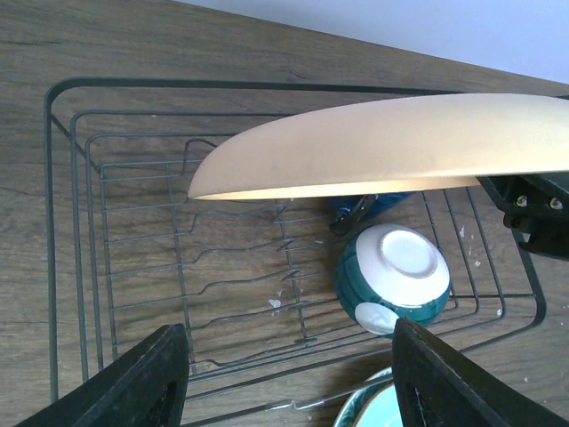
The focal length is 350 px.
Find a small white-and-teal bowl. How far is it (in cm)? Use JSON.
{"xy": [392, 273], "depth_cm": 31.0}
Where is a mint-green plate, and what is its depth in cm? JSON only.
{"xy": [358, 398], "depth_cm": 34.0}
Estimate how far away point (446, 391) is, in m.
0.063
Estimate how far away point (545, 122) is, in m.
0.094
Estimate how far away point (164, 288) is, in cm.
33.9
